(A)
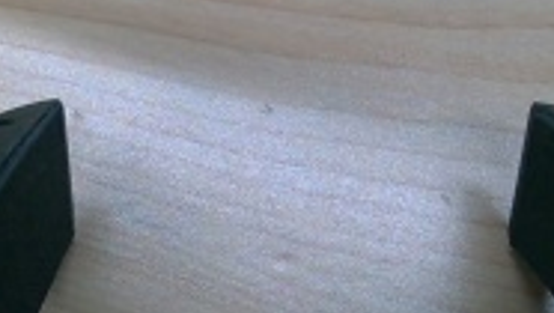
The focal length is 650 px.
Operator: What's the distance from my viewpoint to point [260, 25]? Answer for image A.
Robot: Around 12.1 cm
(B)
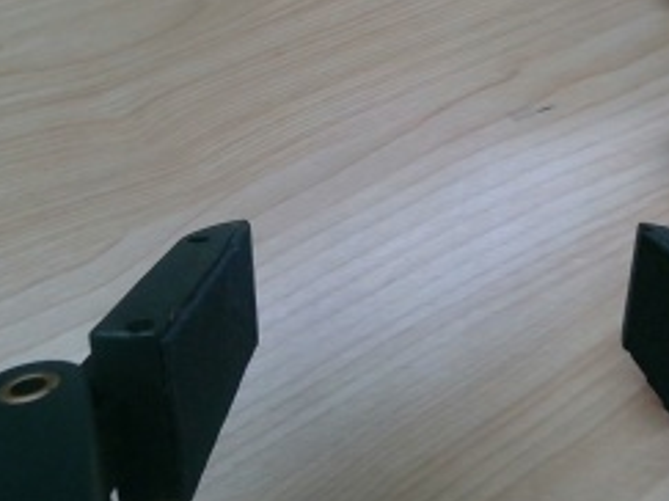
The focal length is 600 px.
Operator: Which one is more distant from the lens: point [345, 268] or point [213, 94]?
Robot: Point [213, 94]
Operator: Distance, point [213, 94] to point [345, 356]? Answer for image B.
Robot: Around 11.1 cm
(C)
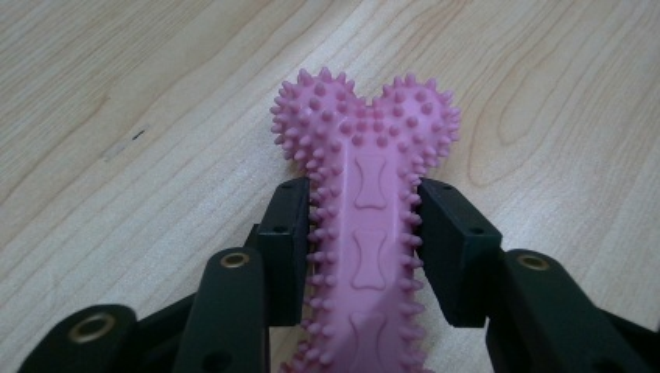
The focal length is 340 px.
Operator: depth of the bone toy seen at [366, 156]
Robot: Around 8.5 cm
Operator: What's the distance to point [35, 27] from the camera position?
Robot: Around 13.6 cm
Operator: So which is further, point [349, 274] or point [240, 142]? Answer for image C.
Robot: Point [240, 142]
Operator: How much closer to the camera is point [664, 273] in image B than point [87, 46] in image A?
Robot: 3.0 cm
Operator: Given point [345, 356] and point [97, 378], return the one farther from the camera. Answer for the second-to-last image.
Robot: Point [345, 356]
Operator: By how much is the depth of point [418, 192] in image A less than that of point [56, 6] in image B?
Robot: 13.7 cm
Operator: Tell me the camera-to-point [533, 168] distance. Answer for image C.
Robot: Around 12.5 cm
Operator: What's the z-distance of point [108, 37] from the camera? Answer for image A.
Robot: Around 11.8 cm
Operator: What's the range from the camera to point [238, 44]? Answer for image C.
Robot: Around 13.7 cm
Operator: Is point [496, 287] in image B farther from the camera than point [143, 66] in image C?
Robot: Yes
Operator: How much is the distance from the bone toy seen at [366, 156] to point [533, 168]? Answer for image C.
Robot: Around 7.7 cm
